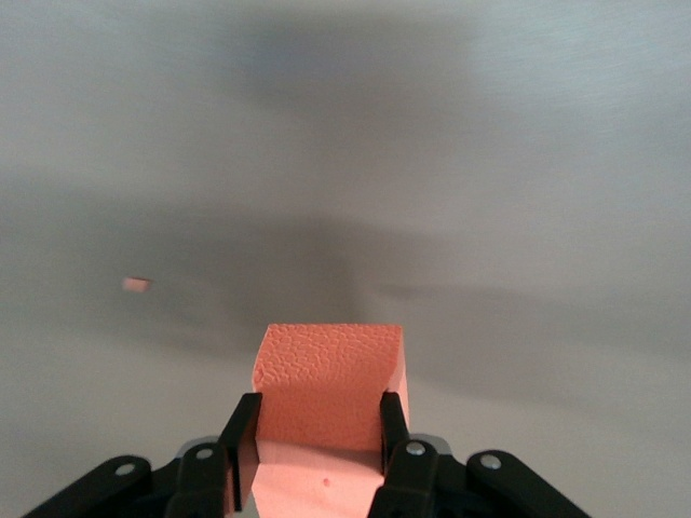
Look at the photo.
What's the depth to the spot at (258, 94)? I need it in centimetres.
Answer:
21 cm from the camera.
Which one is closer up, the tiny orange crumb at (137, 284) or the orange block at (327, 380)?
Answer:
The orange block is nearer the lens.
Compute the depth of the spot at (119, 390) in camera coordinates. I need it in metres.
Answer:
0.35 m.
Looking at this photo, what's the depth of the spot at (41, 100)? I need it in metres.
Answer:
0.24 m.
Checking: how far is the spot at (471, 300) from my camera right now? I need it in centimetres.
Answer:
I'd say 24 cm.
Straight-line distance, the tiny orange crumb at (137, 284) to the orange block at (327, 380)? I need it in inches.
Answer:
It comes to 8 in.
